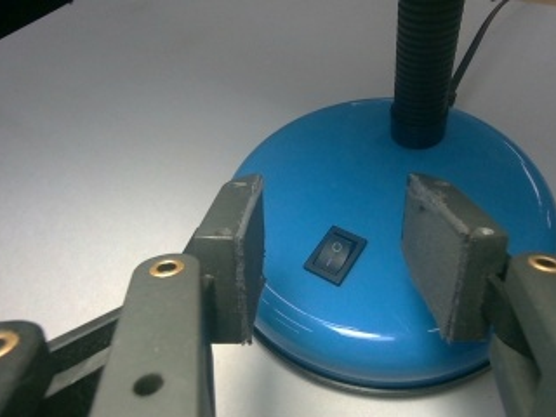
Side to side, the width of the black switch @ (334, 256) is about 14 mm.
The camera's distance to the black switch @ (334, 256) comes out to 136 mm.
